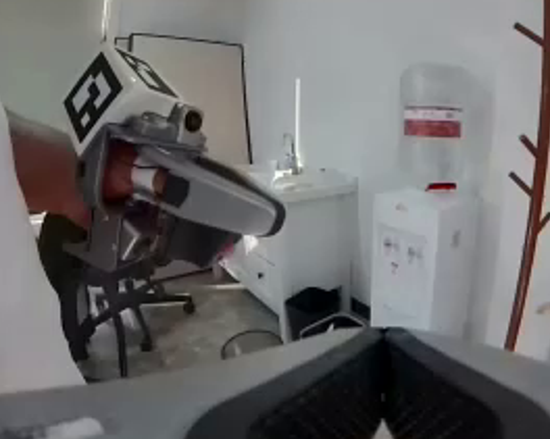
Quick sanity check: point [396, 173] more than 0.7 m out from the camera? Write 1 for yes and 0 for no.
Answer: 1
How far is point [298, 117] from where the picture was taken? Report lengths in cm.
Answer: That's 196.0 cm.
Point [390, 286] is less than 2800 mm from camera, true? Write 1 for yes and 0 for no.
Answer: 1
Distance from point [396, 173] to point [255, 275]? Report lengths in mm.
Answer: About 935 mm.
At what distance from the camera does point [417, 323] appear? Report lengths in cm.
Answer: I'd estimate 104.2 cm.
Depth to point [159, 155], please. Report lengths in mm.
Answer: Point [159, 155] sits about 222 mm away.
